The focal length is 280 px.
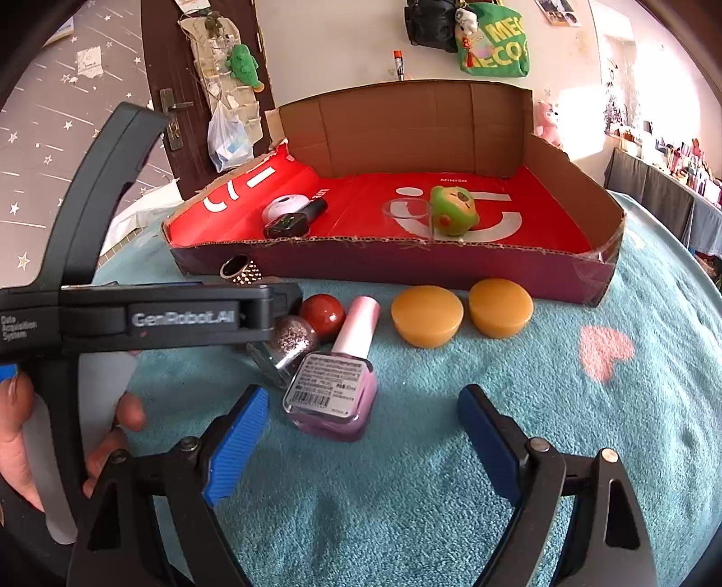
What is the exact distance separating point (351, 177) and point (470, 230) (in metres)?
0.23

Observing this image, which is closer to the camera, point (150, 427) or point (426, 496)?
point (426, 496)

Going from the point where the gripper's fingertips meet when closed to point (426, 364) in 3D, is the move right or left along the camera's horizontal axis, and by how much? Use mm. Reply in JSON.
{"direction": "right", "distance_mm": 32}

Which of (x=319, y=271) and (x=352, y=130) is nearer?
(x=319, y=271)

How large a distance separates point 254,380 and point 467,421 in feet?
0.36

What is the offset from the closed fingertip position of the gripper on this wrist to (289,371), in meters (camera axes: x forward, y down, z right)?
(0.000, -0.008, -0.036)

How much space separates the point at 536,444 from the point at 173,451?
0.366ft

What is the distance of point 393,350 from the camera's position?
5.73 inches

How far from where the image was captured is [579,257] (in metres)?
0.11

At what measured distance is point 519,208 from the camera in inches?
9.69

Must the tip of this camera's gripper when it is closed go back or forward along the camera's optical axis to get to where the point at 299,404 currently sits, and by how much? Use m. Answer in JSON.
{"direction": "back", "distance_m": 0.022}

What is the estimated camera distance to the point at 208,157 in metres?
0.86

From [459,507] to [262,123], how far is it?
1545 millimetres

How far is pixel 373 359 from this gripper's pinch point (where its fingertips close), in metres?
0.02

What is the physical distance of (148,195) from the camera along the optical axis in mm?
593

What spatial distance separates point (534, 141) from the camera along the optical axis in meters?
0.23

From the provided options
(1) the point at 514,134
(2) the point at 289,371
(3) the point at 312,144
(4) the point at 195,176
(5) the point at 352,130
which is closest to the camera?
(2) the point at 289,371

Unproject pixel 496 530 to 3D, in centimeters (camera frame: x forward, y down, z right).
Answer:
(7.2, 8.2, 5.1)

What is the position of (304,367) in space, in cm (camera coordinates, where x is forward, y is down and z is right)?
(12.1, 2.4, -2.6)

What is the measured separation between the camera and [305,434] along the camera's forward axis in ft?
0.38

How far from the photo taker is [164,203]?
65.9 centimetres

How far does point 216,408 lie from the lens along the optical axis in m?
0.13

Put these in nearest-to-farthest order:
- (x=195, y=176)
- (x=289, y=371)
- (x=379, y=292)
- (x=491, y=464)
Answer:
(x=491, y=464) → (x=289, y=371) → (x=379, y=292) → (x=195, y=176)

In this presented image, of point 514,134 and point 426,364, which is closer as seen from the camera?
point 426,364

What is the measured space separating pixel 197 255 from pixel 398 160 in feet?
0.97

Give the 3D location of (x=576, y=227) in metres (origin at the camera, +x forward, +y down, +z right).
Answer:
(0.159, -0.067, 0.166)

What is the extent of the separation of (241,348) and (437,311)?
0.390 ft
